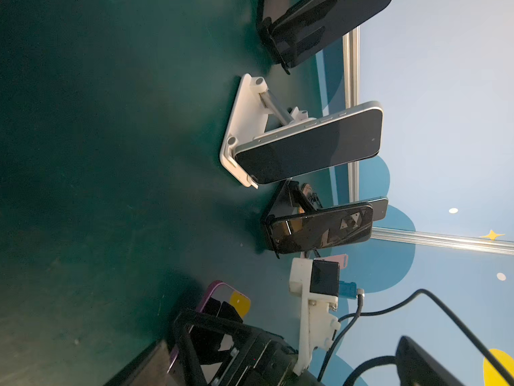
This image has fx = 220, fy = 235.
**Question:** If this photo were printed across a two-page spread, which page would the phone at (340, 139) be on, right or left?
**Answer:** right

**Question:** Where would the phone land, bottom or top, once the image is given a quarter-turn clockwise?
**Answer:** bottom

